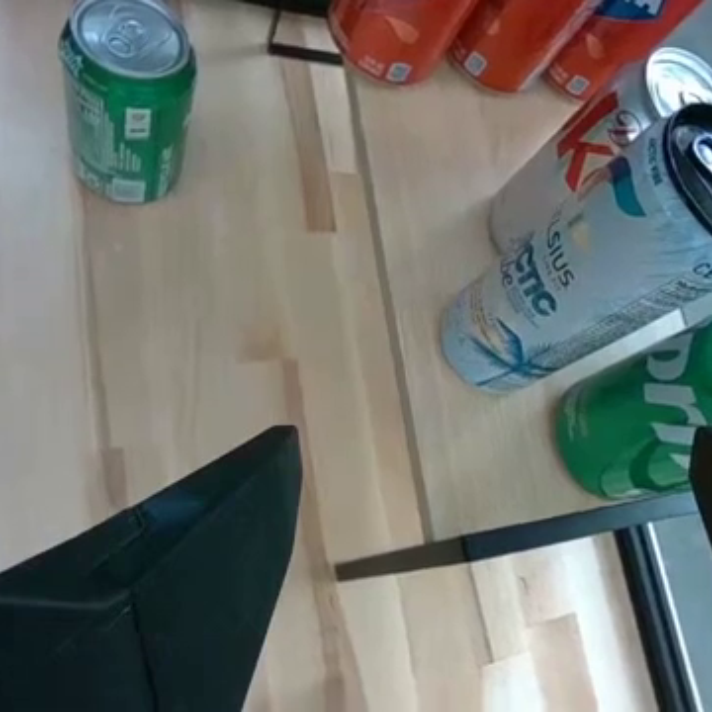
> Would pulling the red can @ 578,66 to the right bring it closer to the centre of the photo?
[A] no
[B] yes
[A] no
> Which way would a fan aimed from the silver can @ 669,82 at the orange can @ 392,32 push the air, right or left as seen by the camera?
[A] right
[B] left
[B] left
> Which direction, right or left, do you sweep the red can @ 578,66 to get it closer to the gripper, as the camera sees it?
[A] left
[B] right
[A] left
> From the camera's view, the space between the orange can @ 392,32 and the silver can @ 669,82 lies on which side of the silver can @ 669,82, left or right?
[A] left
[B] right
[A] left
